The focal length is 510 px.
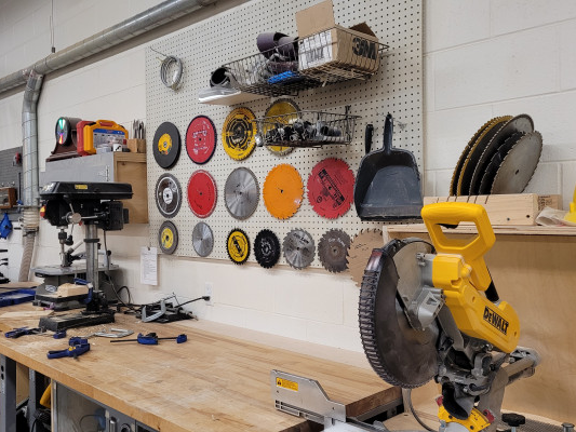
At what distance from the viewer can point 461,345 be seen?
3.24 ft

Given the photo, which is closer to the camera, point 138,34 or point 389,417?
point 389,417

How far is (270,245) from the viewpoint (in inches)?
84.7

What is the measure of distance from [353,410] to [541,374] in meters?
0.50

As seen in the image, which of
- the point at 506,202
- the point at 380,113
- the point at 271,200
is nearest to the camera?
the point at 506,202

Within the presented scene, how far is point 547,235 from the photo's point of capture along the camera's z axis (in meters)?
1.29

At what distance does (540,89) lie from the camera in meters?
1.47

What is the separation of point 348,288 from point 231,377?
56 centimetres

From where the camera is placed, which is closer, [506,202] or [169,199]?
[506,202]

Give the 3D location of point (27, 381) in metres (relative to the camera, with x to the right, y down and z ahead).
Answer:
(-1.16, 0.74, 2.23)

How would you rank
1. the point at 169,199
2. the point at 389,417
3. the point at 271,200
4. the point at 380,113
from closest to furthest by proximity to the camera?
the point at 389,417
the point at 380,113
the point at 271,200
the point at 169,199

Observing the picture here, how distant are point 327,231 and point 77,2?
258cm

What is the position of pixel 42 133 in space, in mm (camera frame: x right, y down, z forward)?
(-1878, -632, 3835)

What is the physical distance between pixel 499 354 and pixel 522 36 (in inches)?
37.6

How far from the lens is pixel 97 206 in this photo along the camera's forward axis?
2528mm

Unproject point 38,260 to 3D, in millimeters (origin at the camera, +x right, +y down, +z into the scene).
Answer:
(-1939, 348, 3891)

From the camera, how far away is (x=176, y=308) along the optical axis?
2539mm

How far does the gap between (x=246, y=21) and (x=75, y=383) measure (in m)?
1.60

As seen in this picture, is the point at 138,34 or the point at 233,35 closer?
the point at 233,35

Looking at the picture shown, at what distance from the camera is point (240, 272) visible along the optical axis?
233 centimetres

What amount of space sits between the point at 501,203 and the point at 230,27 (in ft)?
5.03

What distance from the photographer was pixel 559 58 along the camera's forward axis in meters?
1.44

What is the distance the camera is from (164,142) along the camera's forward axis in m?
2.66
